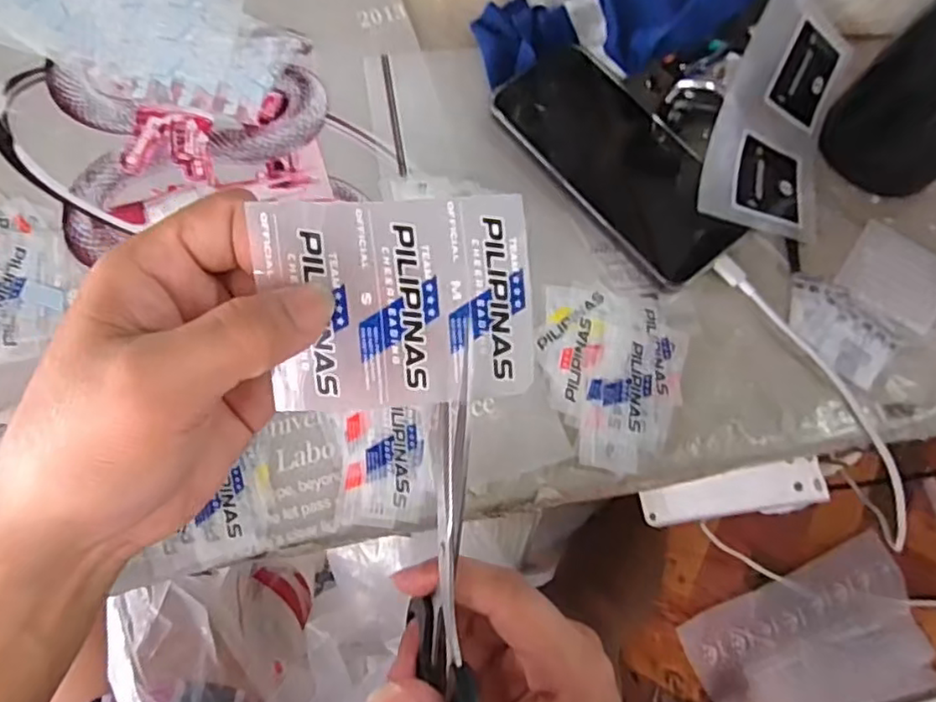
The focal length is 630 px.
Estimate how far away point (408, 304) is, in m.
0.205
